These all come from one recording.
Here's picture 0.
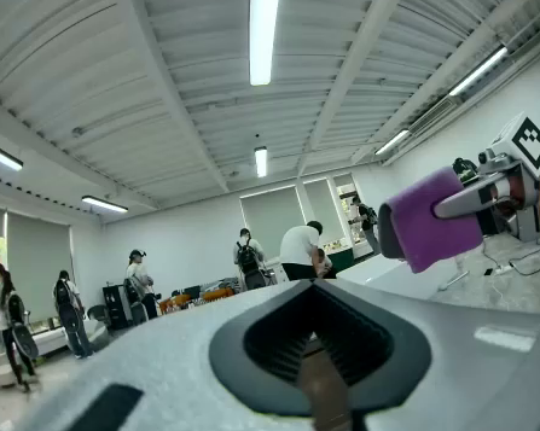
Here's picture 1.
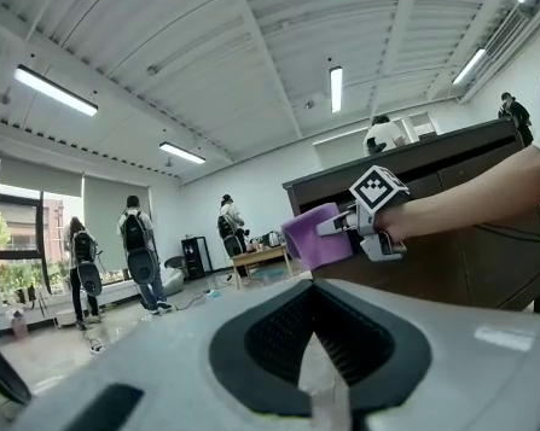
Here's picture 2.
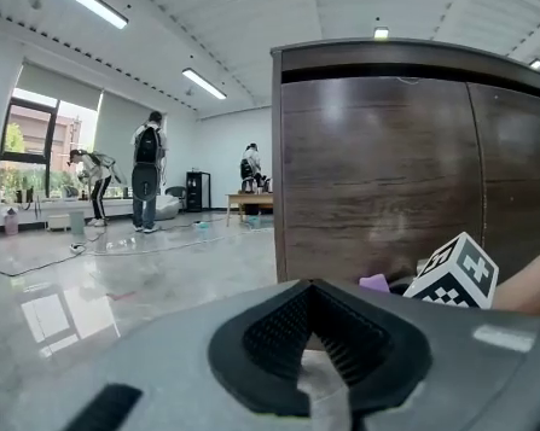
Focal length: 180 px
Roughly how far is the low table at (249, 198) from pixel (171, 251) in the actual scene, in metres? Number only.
1.25

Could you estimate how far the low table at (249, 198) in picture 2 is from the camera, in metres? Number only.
2.49

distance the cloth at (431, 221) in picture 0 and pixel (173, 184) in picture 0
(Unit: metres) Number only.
4.33

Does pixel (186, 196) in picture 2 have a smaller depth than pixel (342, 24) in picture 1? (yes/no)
No.

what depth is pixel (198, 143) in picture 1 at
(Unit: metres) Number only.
3.49

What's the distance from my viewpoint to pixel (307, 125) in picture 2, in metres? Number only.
0.28

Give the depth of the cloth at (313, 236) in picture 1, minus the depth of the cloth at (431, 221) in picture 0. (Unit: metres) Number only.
0.21

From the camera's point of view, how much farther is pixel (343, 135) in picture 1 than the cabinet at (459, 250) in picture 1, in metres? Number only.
3.72

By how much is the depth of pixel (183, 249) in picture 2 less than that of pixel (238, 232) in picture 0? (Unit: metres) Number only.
3.15

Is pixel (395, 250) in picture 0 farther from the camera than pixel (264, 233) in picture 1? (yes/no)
No.

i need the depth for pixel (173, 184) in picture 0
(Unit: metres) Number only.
3.79

